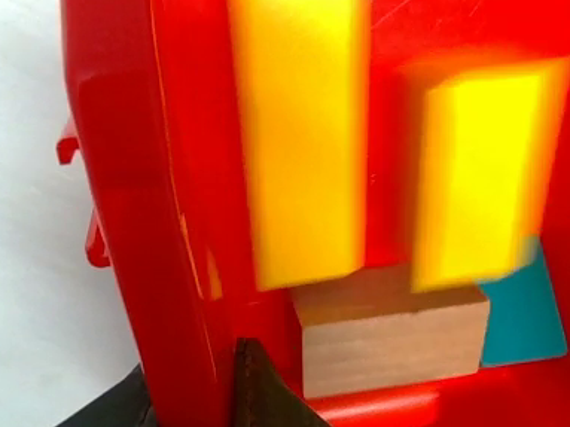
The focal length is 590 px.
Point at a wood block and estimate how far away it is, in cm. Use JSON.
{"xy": [375, 334], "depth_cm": 17.1}
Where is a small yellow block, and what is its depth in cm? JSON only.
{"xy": [296, 9], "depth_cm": 13.3}
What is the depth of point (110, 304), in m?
0.228
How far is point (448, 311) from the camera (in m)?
0.170
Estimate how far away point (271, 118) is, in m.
0.144
